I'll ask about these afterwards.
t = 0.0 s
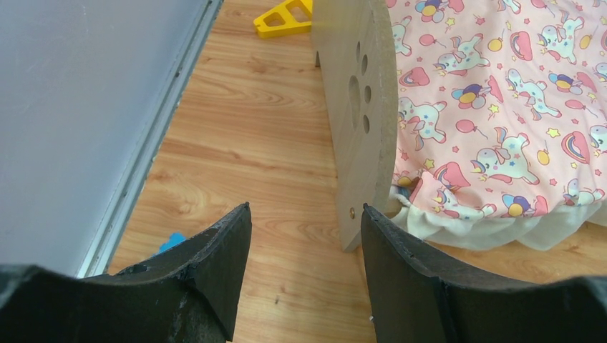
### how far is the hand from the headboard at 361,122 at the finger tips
roughly 13.8 centimetres

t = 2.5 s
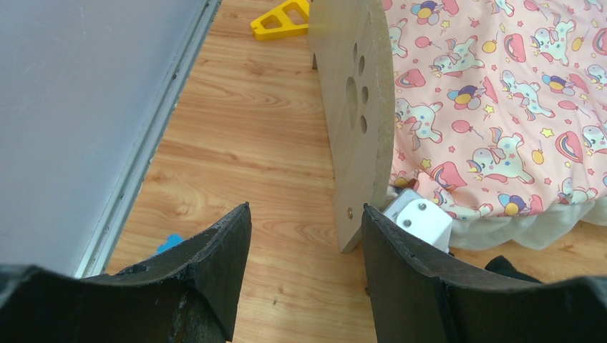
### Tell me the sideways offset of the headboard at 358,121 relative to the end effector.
right 4.4 centimetres

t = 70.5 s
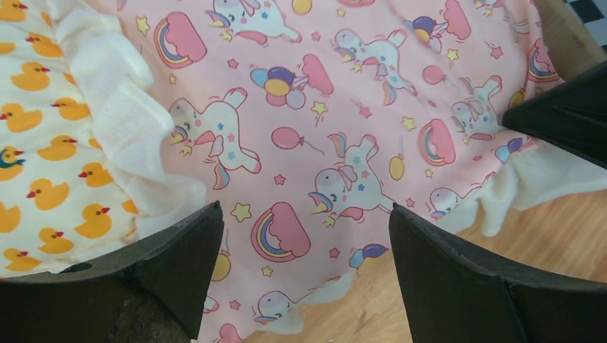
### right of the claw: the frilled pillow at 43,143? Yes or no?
no

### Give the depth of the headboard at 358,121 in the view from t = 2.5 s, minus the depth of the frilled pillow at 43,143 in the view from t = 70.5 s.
11.5 centimetres

